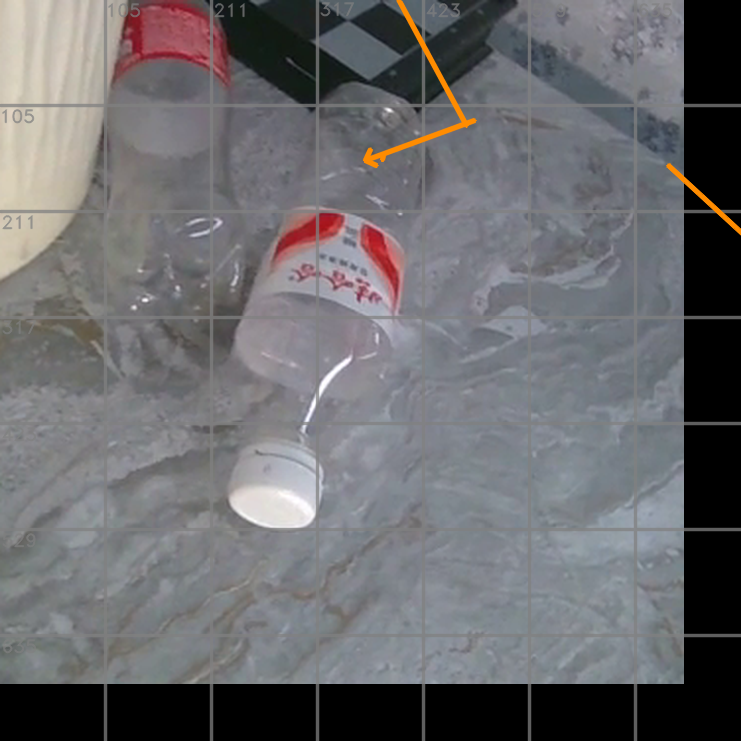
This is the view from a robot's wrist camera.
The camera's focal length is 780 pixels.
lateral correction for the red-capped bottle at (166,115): Left.
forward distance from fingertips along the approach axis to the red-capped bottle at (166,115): 11.2 inches.
